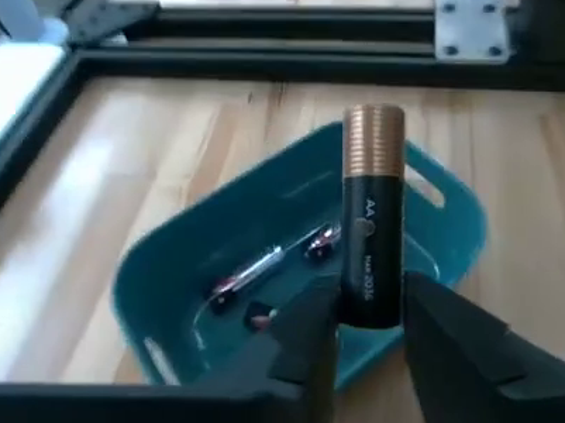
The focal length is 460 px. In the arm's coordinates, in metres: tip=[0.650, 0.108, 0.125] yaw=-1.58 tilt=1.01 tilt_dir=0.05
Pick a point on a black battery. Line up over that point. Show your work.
Black battery: at (372, 224)
Spot straight below the gripper: (376, 293)
Offset right in the image ≈ 0.000 m
Offset up in the image ≈ 0.009 m
Image right, in the arm's axes = (cos(yaw), sin(yaw)) = (cos(-1.58), sin(-1.58)) = (-0.009, -1.000)
Image up, in the arm's axes = (-sin(yaw), cos(yaw)) = (1.000, -0.009)
Move = offset right · image right + offset up · image up = 0.000 · (-0.009, -1.000) + 0.009 · (1.000, -0.009) = (0.009, 0.000) m
New position = tip + move = (0.650, 0.108) + (0.009, 0.000) = (0.659, 0.108) m
Distance to move = √(0.009² + 0.000²) = 0.009 m
Lined up before moving (within 0.02 m)? 0.009 < 0.02, so yes
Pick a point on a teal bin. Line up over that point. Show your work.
Teal bin: at (175, 288)
Spot straight below the gripper: (376, 293)
Offset right in the image ≈ -0.101 m
Offset up in the image ≈ 0.059 m
Image right, in the arm's axes = (cos(yaw), sin(yaw)) = (cos(-1.58), sin(-1.58)) = (-0.009, -1.000)
Image up, in the arm's axes = (-sin(yaw), cos(yaw)) = (1.000, -0.009)
Move = offset right · image right + offset up · image up = -0.101 · (-0.009, -1.000) + 0.059 · (1.000, -0.009) = (0.060, 0.100) m
New position = tip + move = (0.650, 0.108) + (0.060, 0.100) = (0.710, 0.208) m
Distance to move = √(0.060² + 0.100²) = 0.117 m
Lined up before moving (within 0.02 m)? 0.117 ≥ 0.02, so no
